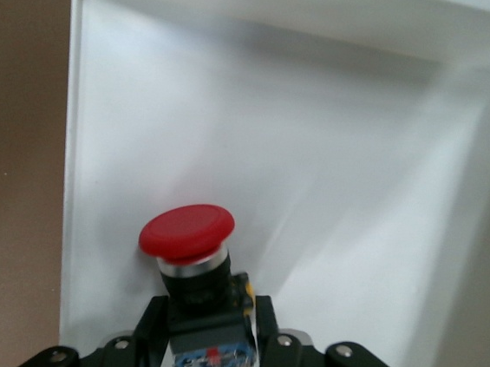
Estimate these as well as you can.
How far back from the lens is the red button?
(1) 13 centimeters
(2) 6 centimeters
1
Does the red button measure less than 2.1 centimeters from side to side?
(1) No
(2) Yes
1
